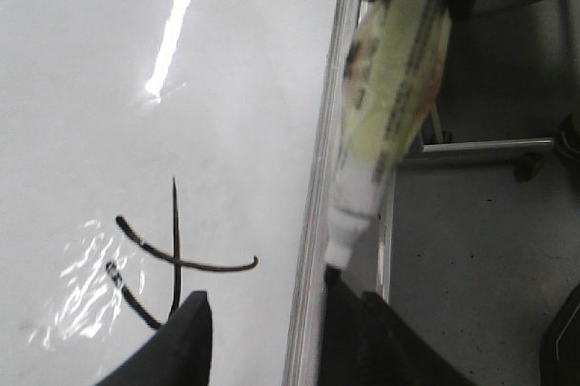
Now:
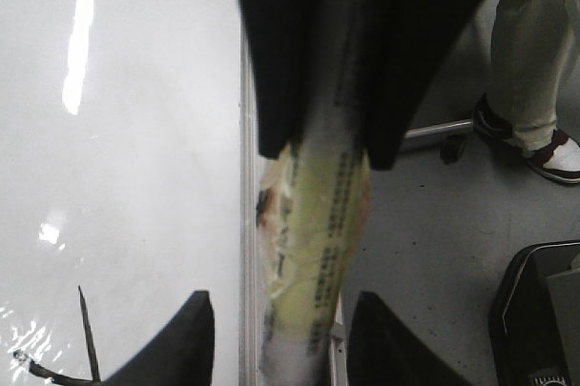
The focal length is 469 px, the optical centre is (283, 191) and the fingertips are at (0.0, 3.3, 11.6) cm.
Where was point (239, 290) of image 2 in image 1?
[304, 217]
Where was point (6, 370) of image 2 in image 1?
[107, 230]
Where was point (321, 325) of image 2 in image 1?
[386, 158]
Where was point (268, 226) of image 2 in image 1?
[354, 73]
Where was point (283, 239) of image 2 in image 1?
[366, 76]
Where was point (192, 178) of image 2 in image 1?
[276, 111]
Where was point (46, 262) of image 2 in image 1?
[149, 151]
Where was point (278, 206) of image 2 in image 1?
[365, 50]
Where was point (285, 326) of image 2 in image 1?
[356, 152]
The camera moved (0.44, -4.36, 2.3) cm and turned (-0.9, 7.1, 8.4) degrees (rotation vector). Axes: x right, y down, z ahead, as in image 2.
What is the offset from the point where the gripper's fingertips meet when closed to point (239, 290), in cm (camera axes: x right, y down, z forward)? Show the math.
Same point in image 1: (304, 217)
Lens distortion: small
Without the rotation = (304, 217) rotated by (0.9, -7.1, -8.4) degrees = (249, 211)
Shift in y = 211 − 290 = -79 px
Pixels from centre = 211 − 191 = 20 px
Depth = (focal length × move down − pixels from centre × move ahead) ÷ shift = (469 × (-4.36) − 20 × 2.3) ÷ (-79) = (-2044.84 − 46) ÷ (-79) = -2090.84 ÷ (-79) = 26.5 cm
Right of the camera = (x − centre x) × depth ÷ focal length = (239 − 283) × 26.5 ÷ 469 = -2.5 cm
Down from the camera = (y − centre y) × depth ÷ focal length = (290 − 191) × 26.5 ÷ 469 = 5.6 cm
Offset = (right, down, depth) − fingertips = (-2.5, 5.6, 26.5) − (0.0, 3.3, 11.6) = (-2.5, 2.3, 14.9) cm
Would the fingertips close on that exact spot? no
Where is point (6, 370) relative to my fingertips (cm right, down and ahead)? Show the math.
Same point in image 1: (107, 230)
Lens distortion: small
Without the rotation = (107, 230) rotated by (0.9, -7.1, -8.4) degrees = (45, 256)
Shift in y = 256 − 370 = -114 px
Pixels from centre = 256 − 191 = 65 px
Depth = (focal length × move down − pixels from centre × move ahead) ÷ shift = (469 × (-4.36) − 65 × 2.3) ÷ (-114) = (-2044.84 − 149.5) ÷ (-114) = -2194.34 ÷ (-114) = 19.2 cm
Right of the camera ≈ -11.2 cm
Down from the camera ≈ 7.2 cm
Offset = (right, down, depth) − fingertips = (-11.2, 7.2, 19.2) − (0.0, 3.3, 11.6) = (-11.2, 3.9, 7.6) cm
Would the fingertips close on that exact spot? no
